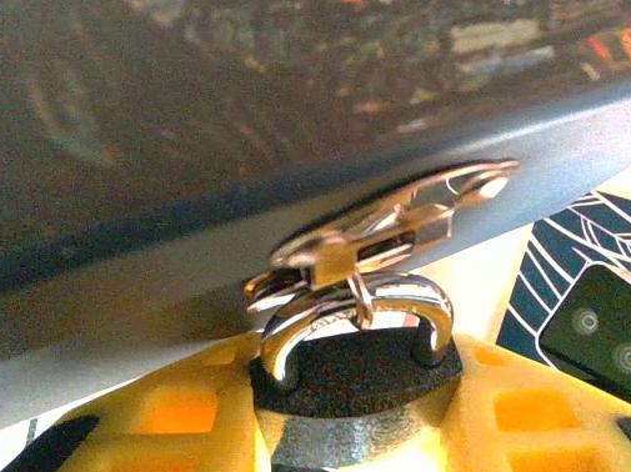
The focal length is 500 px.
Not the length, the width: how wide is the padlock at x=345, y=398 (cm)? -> Measured across, the padlock at x=345, y=398 comes to 3 cm.
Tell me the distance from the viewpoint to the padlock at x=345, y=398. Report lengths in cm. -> Relative to the camera, the padlock at x=345, y=398 sits at a depth of 7 cm.
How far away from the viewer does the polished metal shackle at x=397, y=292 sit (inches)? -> The camera sees the polished metal shackle at x=397, y=292 at a depth of 3 in.
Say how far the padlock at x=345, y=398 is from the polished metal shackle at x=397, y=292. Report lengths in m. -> Going straight from the padlock at x=345, y=398 to the polished metal shackle at x=397, y=292 covers 0.02 m.
